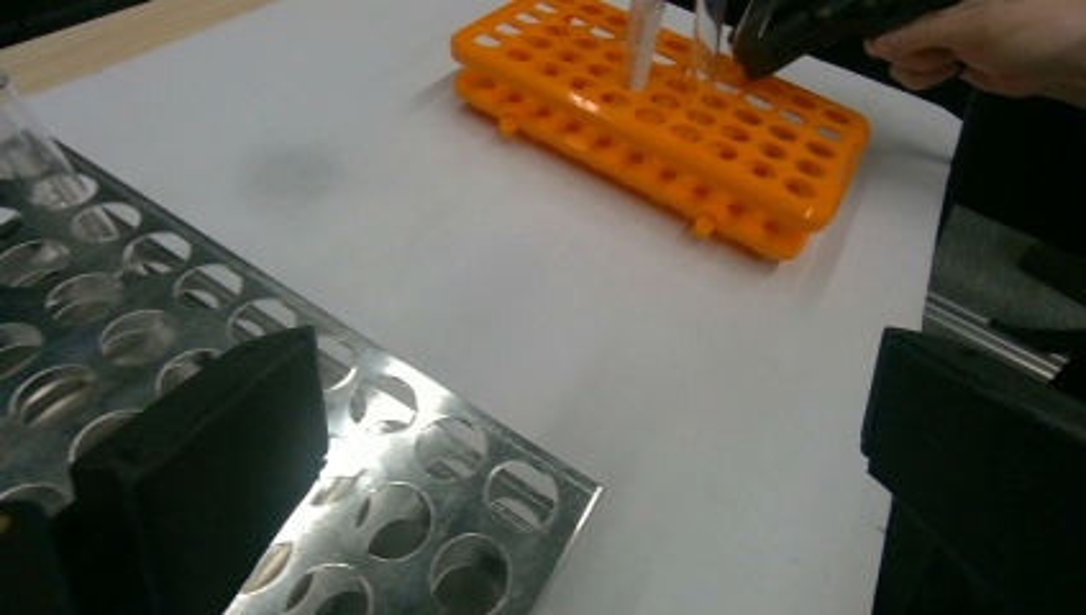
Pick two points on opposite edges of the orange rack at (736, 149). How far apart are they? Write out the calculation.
True size ≈ 23.8 cm
Edge pixels: (458, 35), (838, 200)
Size in the image = sqrt((838 - 458)^2 + (200 - 35)^2) = 414 px
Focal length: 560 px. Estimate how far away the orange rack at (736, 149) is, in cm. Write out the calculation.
Distance from the camera = focal length * true size / size in the image = 560 * 23.8 / 414 = 32.2 cm
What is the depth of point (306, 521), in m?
0.135
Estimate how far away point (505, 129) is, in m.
0.342
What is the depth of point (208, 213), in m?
0.287
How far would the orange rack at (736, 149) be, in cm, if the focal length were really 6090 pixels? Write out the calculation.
Distance from the camera = focal length * true size / size in the image = 6090 * 23.8 / 414 = 350.1 cm
